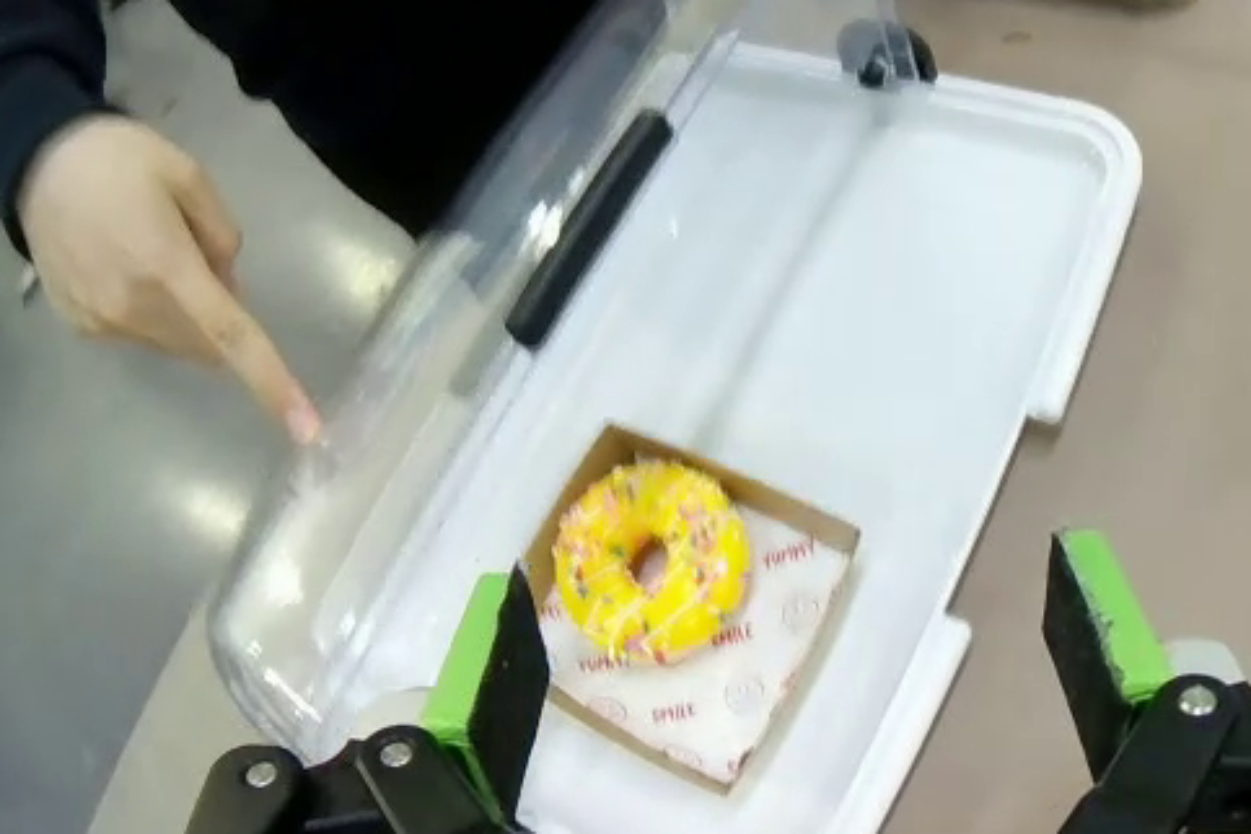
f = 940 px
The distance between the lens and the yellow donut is 0.419 metres.
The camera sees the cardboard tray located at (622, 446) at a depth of 0.453 metres.
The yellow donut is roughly 0.089 metres across.
